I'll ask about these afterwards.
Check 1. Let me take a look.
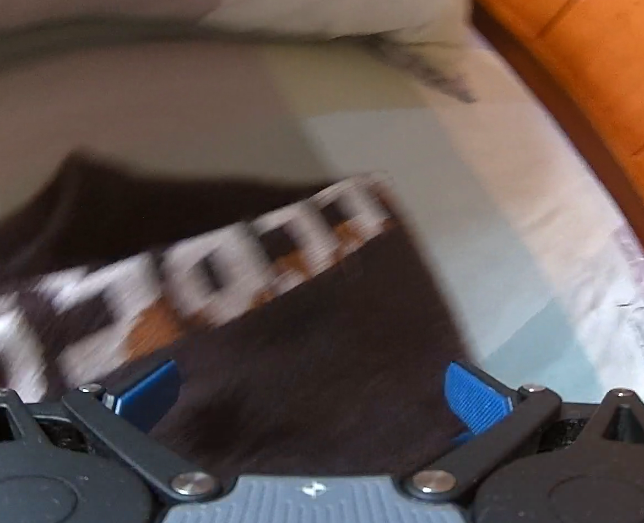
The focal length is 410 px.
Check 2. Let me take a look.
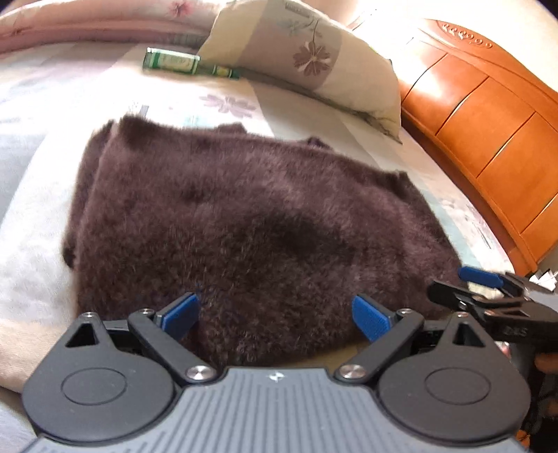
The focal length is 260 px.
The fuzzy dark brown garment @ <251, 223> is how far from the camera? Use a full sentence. The fuzzy dark brown garment @ <251, 223> is at a depth of 19.1cm.
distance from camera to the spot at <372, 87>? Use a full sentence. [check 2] The distance from the camera to the spot at <372, 87> is 64.0cm.
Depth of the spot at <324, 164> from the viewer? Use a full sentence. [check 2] The z-distance from the camera to the spot at <324, 164> is 29.9cm.
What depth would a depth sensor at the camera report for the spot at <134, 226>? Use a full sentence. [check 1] The z-distance from the camera to the spot at <134, 226> is 20.3cm.
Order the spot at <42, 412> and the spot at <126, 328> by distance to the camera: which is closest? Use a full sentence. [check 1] In the depth comparison of the spot at <42, 412> and the spot at <126, 328>, the closer one is the spot at <42, 412>.
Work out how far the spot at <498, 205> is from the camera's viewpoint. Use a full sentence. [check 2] From the lens, the spot at <498, 205> is about 61.3cm away.
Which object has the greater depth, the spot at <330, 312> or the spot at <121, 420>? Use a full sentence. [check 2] Between the spot at <121, 420> and the spot at <330, 312>, the one that lies farther from the camera is the spot at <330, 312>.
